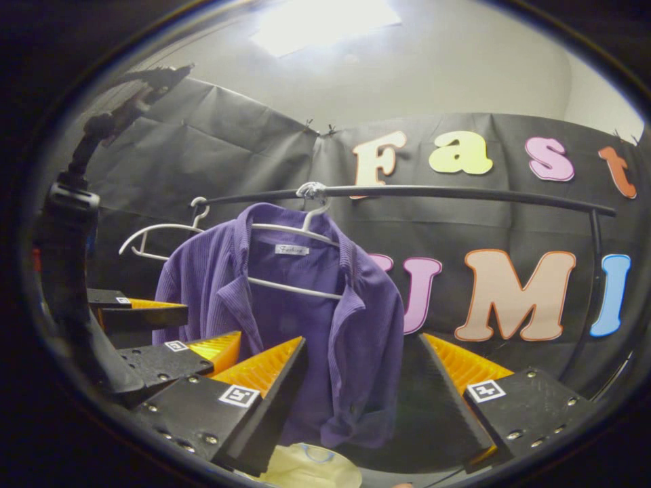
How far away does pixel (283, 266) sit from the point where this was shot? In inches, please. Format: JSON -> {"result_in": 12.9}
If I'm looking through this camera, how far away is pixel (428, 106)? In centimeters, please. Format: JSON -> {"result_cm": 84.7}
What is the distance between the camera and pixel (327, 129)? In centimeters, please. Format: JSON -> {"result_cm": 128.5}
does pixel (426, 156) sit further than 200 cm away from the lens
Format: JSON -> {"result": false}
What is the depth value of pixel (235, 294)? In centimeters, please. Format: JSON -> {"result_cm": 24.0}
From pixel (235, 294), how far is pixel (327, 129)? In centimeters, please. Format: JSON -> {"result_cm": 141.1}
